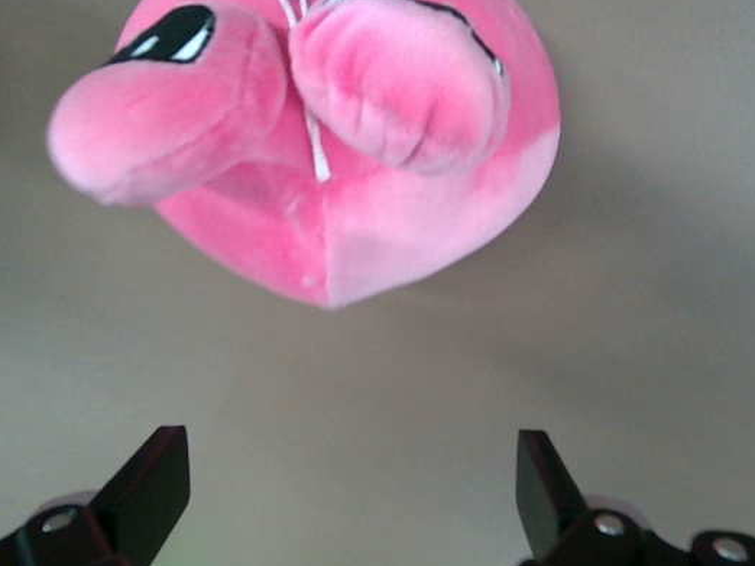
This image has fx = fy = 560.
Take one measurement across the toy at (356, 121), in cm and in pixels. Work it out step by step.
Actual size ≈ 15.2 cm
Opposite edges: (138, 7), (523, 209)
Apparent size = √((523 − 138)² + (209 − 7)²) = 435 px
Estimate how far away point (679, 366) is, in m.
0.343
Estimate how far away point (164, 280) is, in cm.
36.3
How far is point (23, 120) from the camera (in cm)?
33.1
